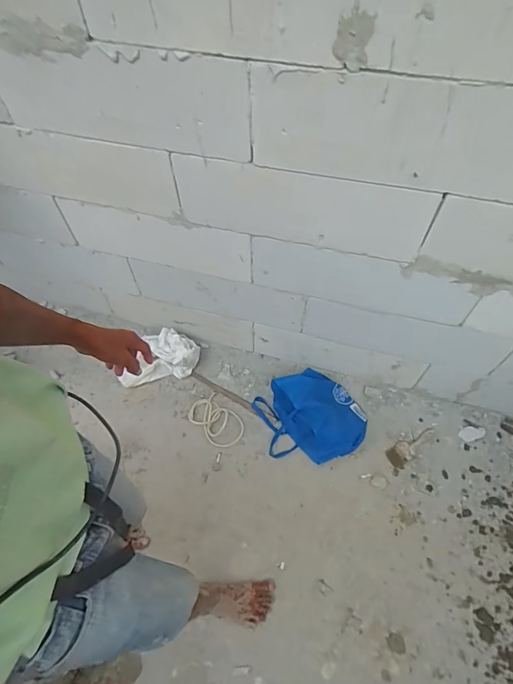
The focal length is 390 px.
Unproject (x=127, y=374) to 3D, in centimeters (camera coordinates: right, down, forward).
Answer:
(-49.6, 12.6, 148.3)

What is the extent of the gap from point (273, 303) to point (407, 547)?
852mm

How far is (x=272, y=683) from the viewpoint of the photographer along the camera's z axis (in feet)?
3.341

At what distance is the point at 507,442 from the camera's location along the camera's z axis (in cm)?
136.2

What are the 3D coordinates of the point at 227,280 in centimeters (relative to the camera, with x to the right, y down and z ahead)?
(-9.2, -19.4, 121.2)

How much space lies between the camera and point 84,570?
1.641 feet

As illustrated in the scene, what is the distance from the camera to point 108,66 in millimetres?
759

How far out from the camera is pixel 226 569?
1.149 metres

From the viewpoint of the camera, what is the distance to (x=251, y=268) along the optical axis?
1.138m

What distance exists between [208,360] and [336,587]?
87.3 cm

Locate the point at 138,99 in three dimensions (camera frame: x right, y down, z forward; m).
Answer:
(-0.247, -0.505, 0.803)

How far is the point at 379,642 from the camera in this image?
1.063 m

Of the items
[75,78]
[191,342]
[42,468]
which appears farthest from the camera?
[191,342]

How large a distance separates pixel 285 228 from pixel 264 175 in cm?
15.5

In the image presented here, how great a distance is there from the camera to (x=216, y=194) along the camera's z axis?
95.8 cm

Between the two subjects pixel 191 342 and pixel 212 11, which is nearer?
pixel 212 11

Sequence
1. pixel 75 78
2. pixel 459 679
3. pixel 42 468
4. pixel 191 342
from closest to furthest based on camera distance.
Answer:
pixel 42 468 → pixel 75 78 → pixel 459 679 → pixel 191 342

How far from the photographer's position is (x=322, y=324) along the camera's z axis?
4.183 ft

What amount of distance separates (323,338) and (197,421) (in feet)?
1.762

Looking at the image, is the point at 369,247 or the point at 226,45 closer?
the point at 226,45

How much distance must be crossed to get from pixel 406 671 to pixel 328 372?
0.885 metres

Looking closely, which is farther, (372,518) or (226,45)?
(372,518)

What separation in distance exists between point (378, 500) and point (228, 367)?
0.698 m
